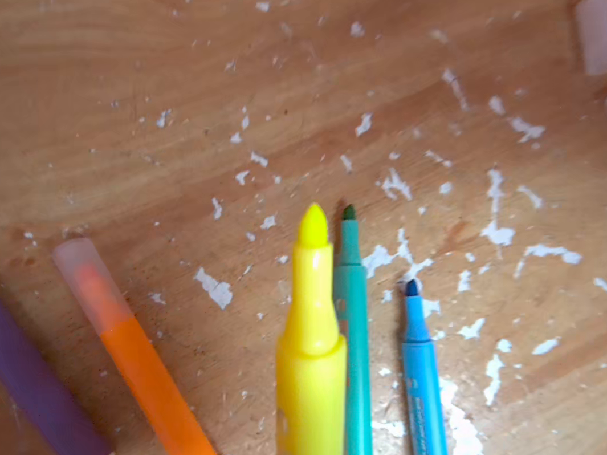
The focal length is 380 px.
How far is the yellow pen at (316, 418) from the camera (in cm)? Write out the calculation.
Real span ≈ 1.2 cm
Opposite edges: (277, 417), (343, 419)
Span in the image = √((343 − 277)² + (419 − 417)²) = 66 px
Depth = focal length × real span ÷ span in the image = 380 × 1.2 ÷ 66 = 6.9 cm
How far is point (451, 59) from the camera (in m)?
0.194
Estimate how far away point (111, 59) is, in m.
0.168
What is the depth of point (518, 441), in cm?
18.7
